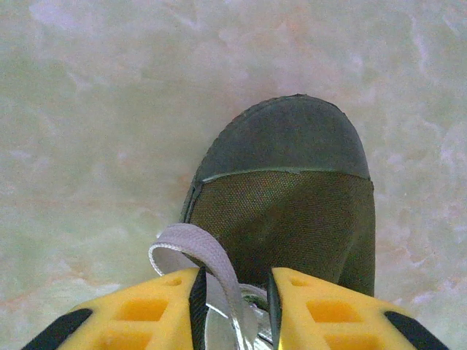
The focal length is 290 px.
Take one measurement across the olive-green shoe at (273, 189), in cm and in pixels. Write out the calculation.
Physical size ≈ 9.0 cm
Opposite edges: (192, 183), (373, 198)
Apparent size = √((373 − 192)² + (198 − 183)²) = 182 px
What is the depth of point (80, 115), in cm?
14.2
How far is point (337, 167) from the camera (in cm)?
13.4
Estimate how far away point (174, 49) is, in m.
0.156
